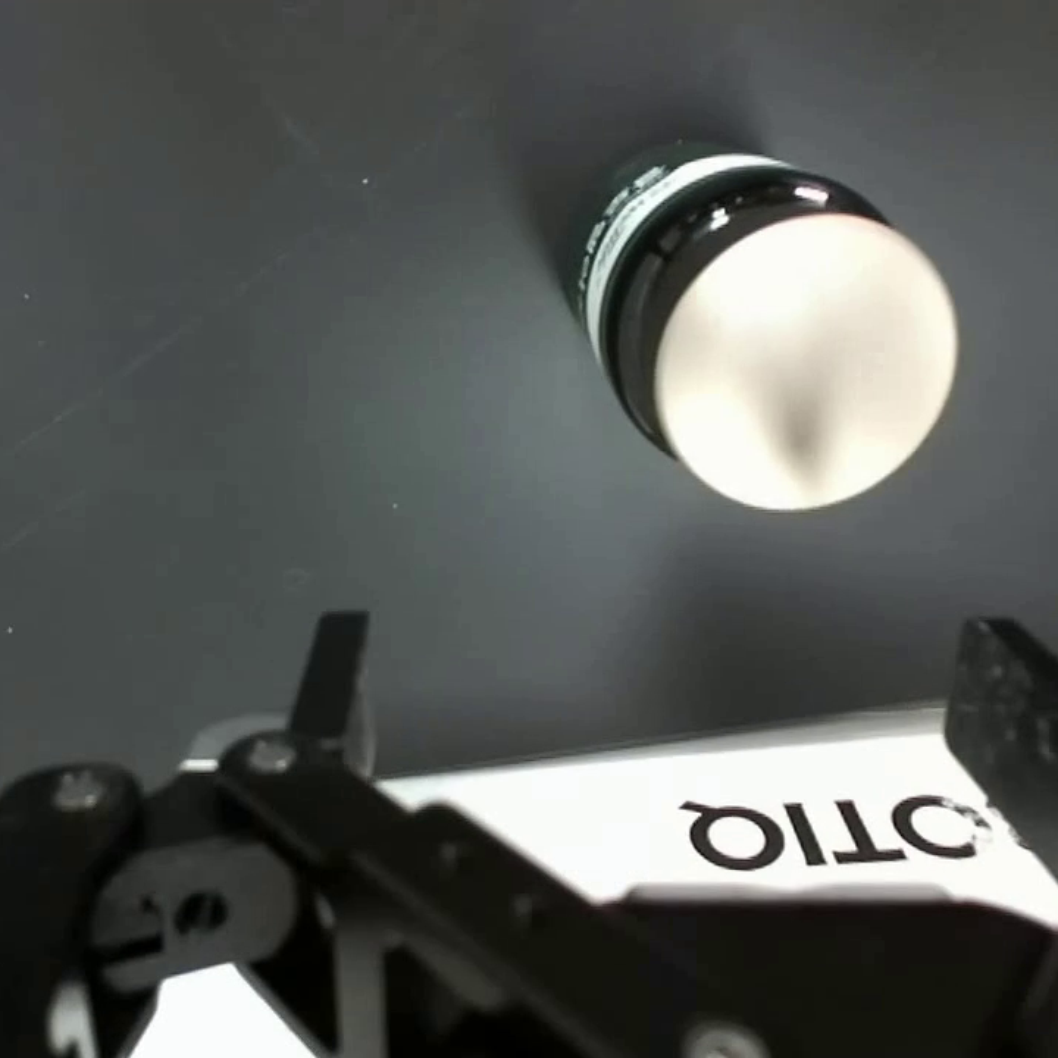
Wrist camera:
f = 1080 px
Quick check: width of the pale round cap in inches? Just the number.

2.1

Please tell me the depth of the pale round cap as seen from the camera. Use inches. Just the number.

7.4

